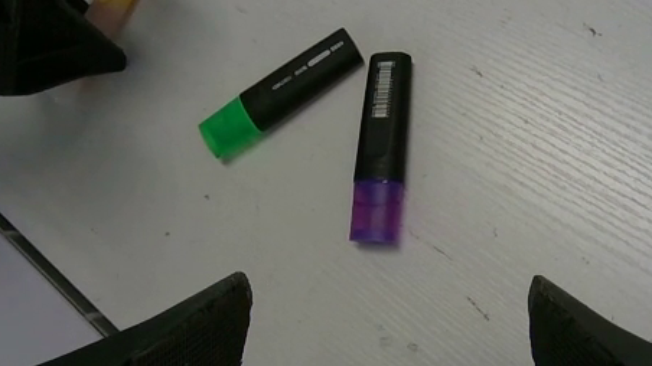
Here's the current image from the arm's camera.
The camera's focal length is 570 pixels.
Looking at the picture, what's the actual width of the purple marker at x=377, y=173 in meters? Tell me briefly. Around 0.025 metres across.
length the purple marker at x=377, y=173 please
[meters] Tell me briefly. Estimated 0.103 metres.
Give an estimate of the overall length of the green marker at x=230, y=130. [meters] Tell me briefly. Best guess, 0.104 metres.
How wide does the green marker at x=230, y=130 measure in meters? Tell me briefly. Something like 0.025 metres.
